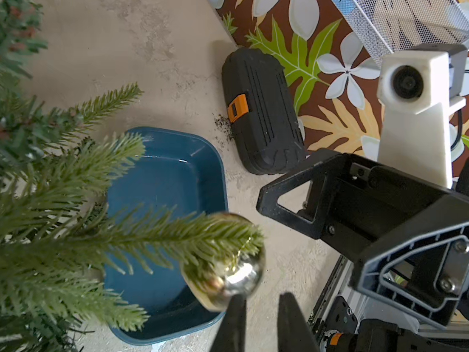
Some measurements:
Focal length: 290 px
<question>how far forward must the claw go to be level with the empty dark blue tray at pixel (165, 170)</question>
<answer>32.9cm.</answer>
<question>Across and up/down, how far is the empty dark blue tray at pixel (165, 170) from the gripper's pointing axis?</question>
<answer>Left: 15.4cm, then down: 14.5cm.</answer>
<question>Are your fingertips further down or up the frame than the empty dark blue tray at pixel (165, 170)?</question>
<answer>Down.</answer>
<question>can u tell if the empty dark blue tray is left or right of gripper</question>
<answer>Left.</answer>
